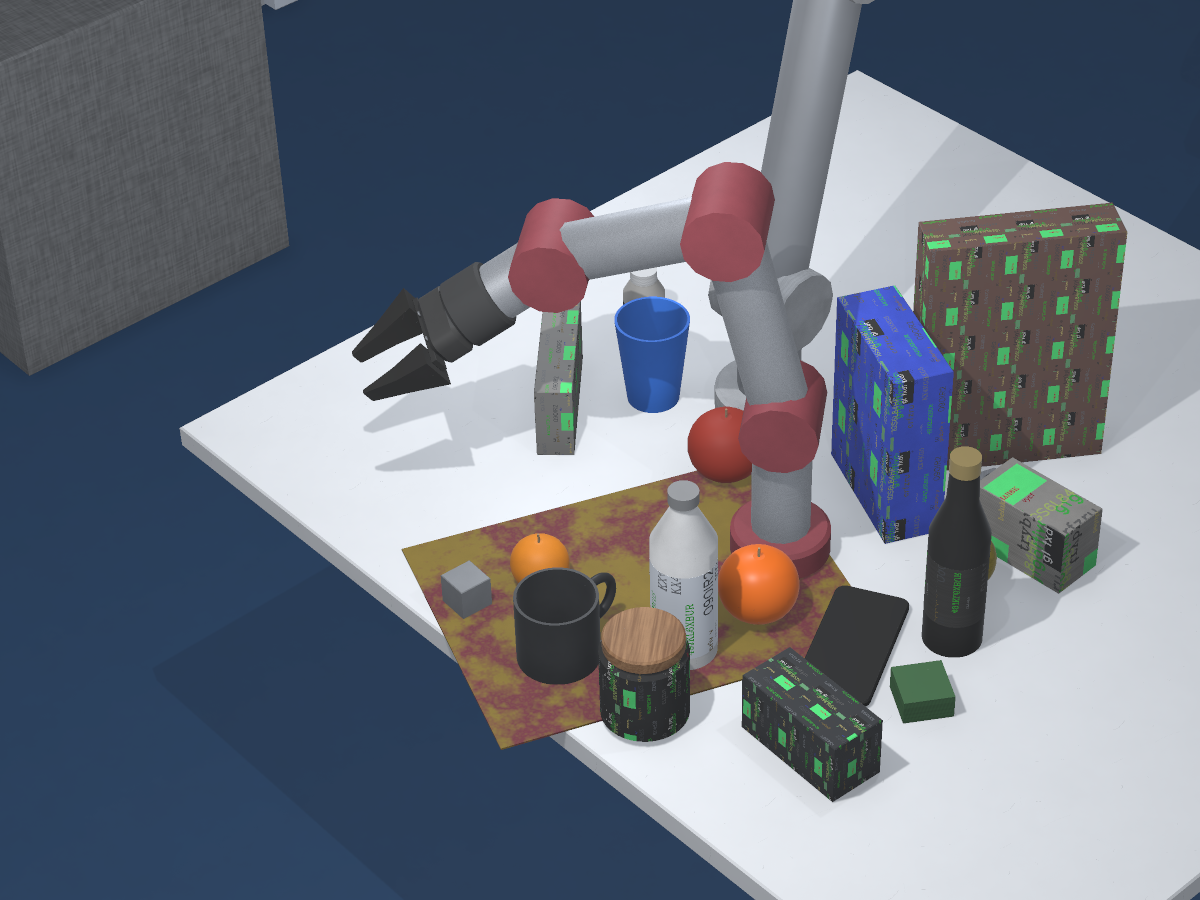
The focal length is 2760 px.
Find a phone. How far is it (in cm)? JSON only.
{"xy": [857, 639], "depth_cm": 271.7}
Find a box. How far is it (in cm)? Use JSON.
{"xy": [1040, 525], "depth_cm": 274.6}
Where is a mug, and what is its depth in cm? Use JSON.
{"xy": [559, 623], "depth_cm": 264.2}
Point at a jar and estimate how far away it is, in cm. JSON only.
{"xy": [644, 674], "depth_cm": 256.9}
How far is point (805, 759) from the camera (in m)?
2.569
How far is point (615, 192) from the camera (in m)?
4.961
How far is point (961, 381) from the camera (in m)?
2.854
